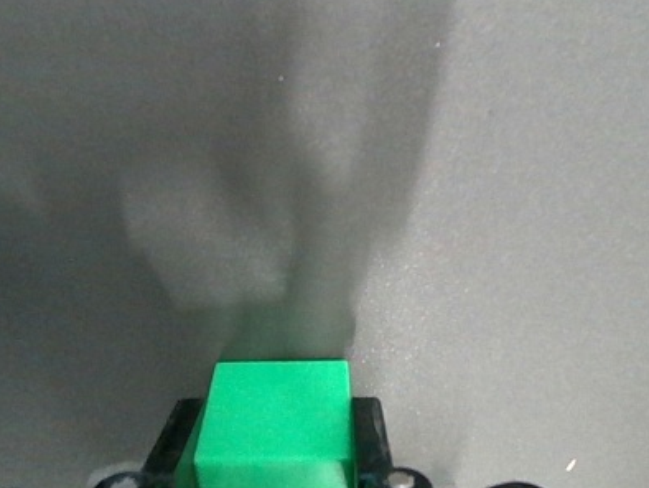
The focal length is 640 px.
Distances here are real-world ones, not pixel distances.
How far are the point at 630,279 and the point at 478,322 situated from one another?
4.2 centimetres

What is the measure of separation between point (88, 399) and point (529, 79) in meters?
0.136

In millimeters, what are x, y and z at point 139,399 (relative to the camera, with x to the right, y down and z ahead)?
(-50, 42, 172)

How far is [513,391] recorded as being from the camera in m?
0.185

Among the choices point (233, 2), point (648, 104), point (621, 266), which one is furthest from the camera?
point (621, 266)

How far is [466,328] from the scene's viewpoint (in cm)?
17.2

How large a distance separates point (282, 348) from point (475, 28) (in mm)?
92

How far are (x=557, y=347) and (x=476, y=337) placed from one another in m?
0.024

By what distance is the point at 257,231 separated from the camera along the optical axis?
151mm

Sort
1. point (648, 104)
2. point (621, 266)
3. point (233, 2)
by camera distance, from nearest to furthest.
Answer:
1. point (233, 2)
2. point (648, 104)
3. point (621, 266)

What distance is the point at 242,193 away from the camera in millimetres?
146

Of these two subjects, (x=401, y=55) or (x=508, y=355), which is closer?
(x=401, y=55)

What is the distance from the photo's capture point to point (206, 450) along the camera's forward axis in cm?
13.8

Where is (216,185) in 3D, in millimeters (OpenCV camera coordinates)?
(-24, -13, 144)

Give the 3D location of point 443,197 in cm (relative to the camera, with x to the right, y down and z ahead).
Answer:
(2.8, -1.1, 15.2)

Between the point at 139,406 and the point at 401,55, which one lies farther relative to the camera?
the point at 139,406

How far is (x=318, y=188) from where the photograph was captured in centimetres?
14.7

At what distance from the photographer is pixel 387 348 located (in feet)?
0.565

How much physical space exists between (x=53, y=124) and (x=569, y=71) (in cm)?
11.2

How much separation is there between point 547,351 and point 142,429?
0.114 meters

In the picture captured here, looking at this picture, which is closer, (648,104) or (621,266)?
(648,104)

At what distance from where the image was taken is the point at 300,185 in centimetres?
14.6

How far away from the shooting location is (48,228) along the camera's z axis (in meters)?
0.145
